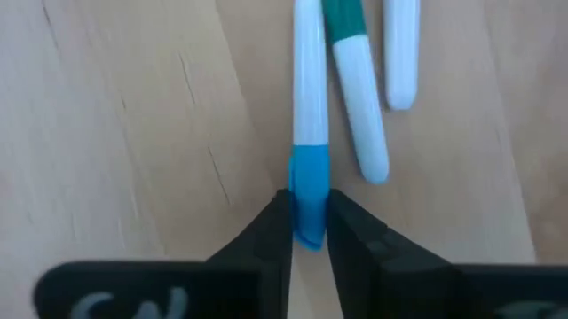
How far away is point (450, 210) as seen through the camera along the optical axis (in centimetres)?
10.7

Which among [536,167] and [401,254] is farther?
[536,167]

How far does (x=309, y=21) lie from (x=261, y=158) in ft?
0.157

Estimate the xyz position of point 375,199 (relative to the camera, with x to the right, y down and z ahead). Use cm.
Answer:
(3.4, 1.5, 10.6)

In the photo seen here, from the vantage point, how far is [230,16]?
0.315ft

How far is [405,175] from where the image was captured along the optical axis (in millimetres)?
105

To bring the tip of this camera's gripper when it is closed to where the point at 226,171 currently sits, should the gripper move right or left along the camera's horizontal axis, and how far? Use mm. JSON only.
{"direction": "left", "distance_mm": 30}

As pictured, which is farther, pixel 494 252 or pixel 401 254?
pixel 494 252

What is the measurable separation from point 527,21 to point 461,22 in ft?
0.076

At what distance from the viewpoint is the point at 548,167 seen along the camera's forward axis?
0.106 metres

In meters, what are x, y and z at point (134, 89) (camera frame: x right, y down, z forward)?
(-0.051, -0.024, 0.098)

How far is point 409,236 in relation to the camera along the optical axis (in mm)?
108

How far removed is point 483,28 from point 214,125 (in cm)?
9.9

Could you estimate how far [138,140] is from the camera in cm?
10.1

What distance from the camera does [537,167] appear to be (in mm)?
106

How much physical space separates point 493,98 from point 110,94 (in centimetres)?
13.5

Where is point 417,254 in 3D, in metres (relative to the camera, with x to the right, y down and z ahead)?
(0.029, 0.021, 0.062)

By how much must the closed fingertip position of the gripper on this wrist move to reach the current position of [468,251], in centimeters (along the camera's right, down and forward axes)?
(6.1, 1.7, 0.0)

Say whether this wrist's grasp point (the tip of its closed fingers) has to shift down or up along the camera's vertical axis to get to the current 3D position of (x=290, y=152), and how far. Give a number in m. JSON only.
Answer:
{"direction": "up", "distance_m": 0.021}

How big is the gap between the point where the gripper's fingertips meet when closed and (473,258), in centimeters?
6.6

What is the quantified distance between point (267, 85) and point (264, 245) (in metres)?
0.056

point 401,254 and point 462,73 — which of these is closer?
point 401,254

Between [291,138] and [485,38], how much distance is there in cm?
7.6

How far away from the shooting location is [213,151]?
102 mm

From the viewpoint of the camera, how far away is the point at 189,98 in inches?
3.91
